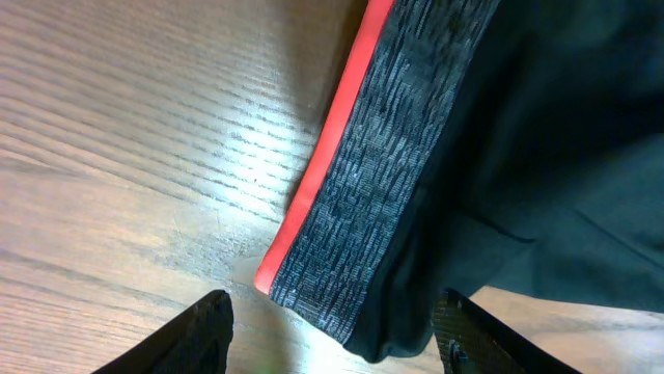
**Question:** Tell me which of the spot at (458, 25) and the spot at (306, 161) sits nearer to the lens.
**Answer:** spot at (458, 25)

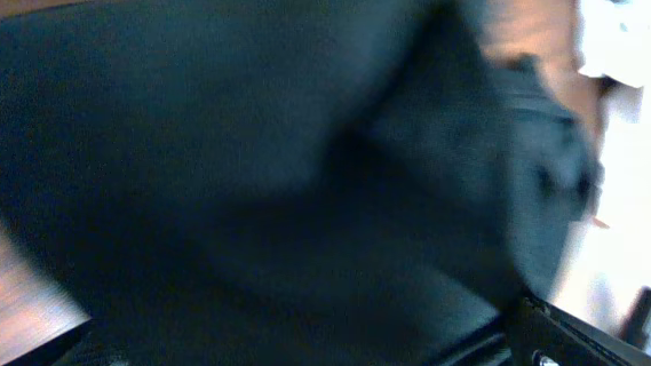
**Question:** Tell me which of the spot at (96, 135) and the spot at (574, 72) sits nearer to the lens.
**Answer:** spot at (96, 135)

